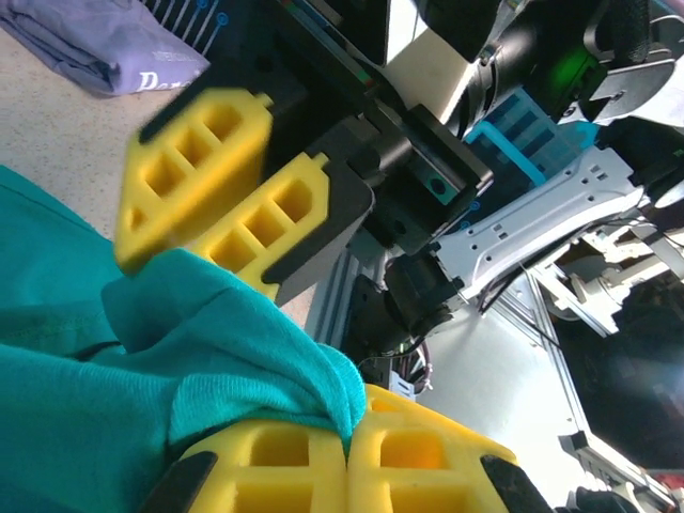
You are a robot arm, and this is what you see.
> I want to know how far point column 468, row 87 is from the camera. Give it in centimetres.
Its depth is about 16.5 cm.
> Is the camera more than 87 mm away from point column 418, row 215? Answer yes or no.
yes
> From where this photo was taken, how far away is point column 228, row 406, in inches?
Approximately 2.8 in.
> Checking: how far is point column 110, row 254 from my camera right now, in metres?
About 0.368 m.
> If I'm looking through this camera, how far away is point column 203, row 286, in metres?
The depth is 0.092 m.
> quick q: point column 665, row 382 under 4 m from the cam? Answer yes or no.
yes
